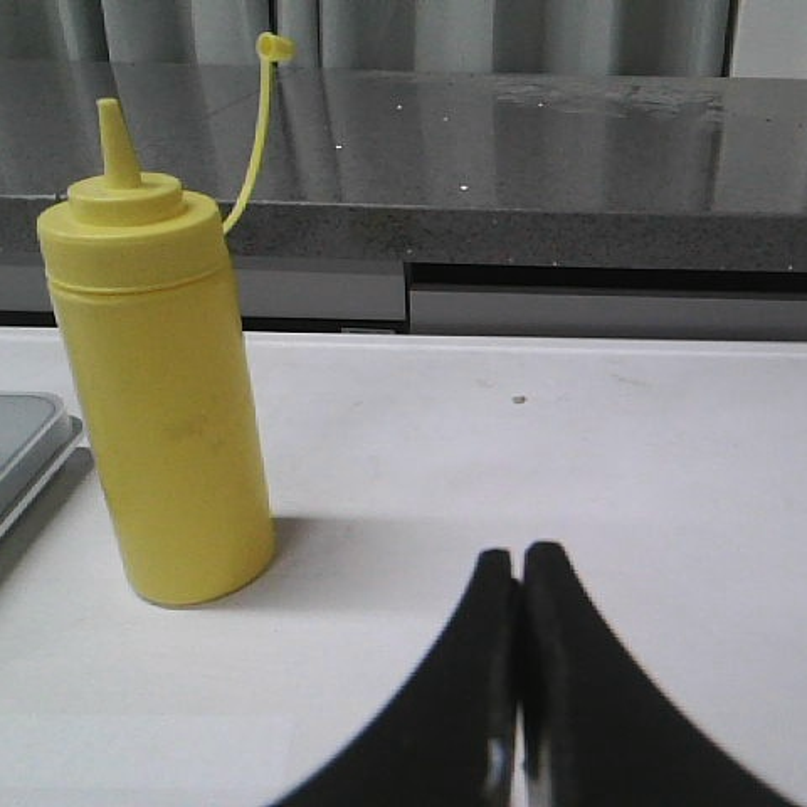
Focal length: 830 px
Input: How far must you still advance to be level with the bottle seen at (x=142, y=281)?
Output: 18.0 centimeters
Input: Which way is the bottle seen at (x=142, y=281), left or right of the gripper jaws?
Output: left
